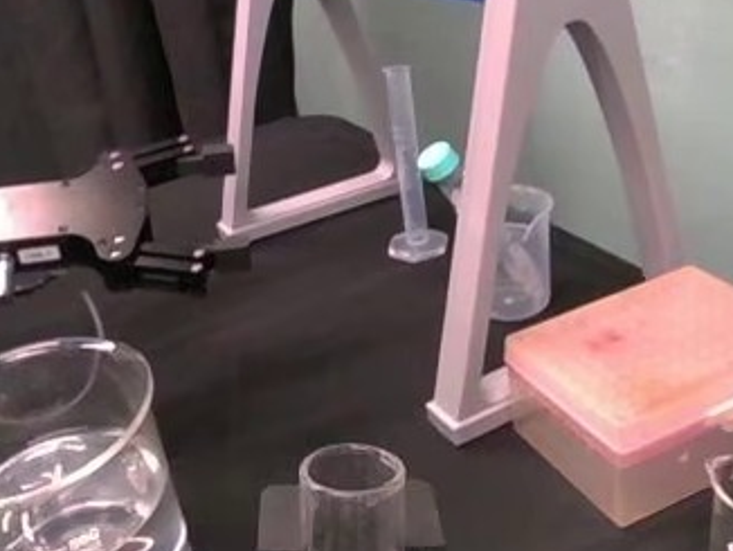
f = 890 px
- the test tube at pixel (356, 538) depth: 152 millimeters
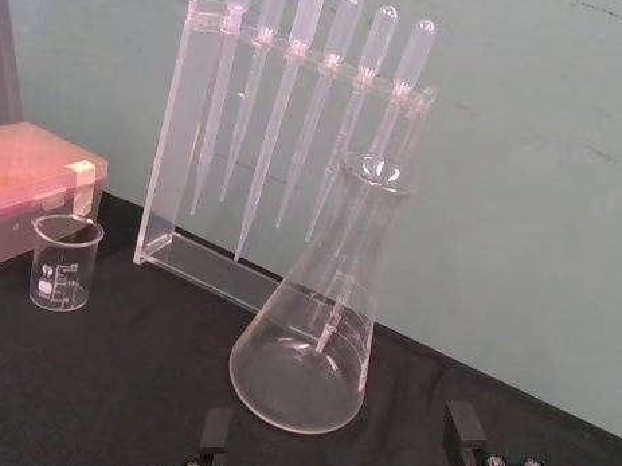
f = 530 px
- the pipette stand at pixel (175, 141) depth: 363 millimeters
